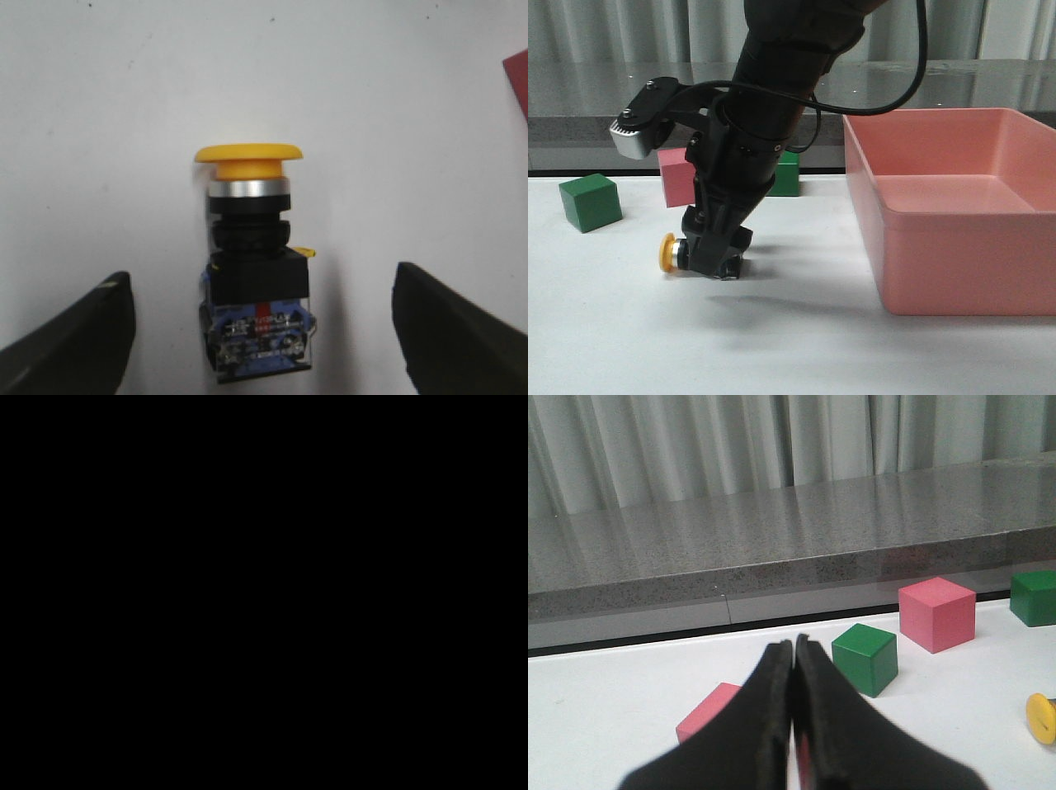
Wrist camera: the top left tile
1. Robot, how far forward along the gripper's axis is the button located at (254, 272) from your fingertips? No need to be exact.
Close to 6 mm.
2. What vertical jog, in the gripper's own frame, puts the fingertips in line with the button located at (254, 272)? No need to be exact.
About 5 mm up.
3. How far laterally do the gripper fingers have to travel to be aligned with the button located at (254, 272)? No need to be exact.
About 4 mm to the left, I think.
